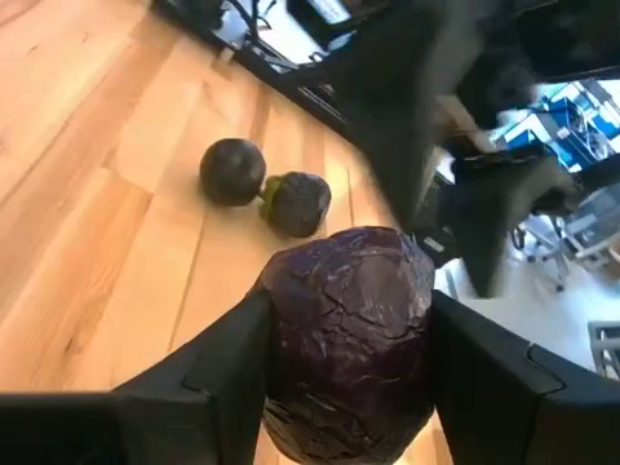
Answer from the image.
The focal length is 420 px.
<question>I want to know how far point <490, 345> is from the camera. No need to be exact.</question>
<answer>7 cm</answer>
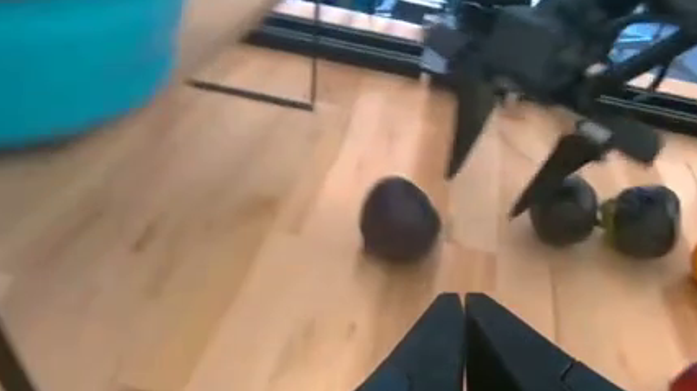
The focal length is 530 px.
<question>I want to know how far point <611, 20> is from the camera. No need to be exact.</question>
<answer>33 cm</answer>
